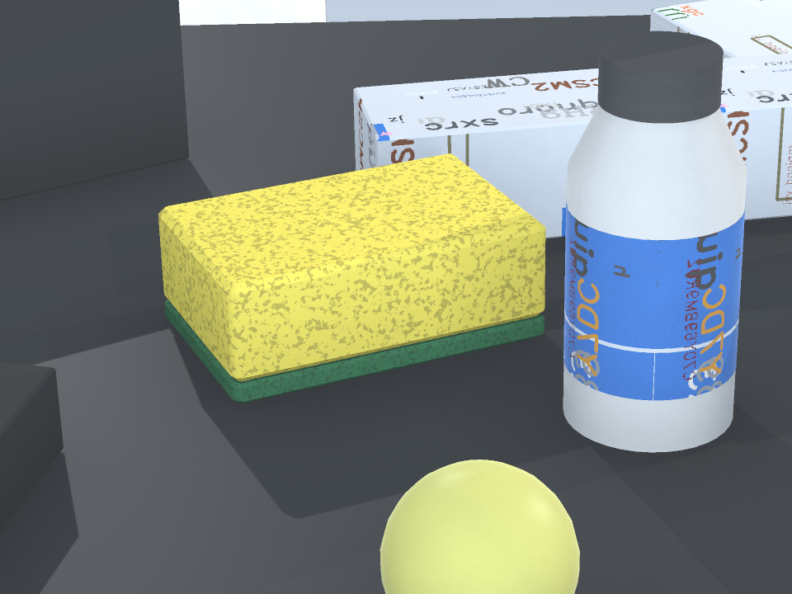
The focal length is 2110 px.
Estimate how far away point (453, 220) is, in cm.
58.3
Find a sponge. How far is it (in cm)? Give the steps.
Location: (351, 275)
Opposite edges: (166, 311), (544, 240)
Span in pixels = sqrt((544 - 166)**2 + (311 - 240)**2) = 385 px
Actual span ~ 11.0 cm
Distance = focal length * actual span / span in pixels = 2110 * 11.0 / 385 = 60.3 cm
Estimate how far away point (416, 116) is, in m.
0.647
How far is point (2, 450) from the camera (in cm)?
50.3
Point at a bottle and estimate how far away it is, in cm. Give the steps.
Location: (653, 250)
Opposite edges: (650, 451), (660, 32)
Span in pixels = sqrt((660 - 650)**2 + (451 - 32)**2) = 419 px
Actual span ~ 10.5 cm
Distance = focal length * actual span / span in pixels = 2110 * 10.5 / 419 = 52.9 cm
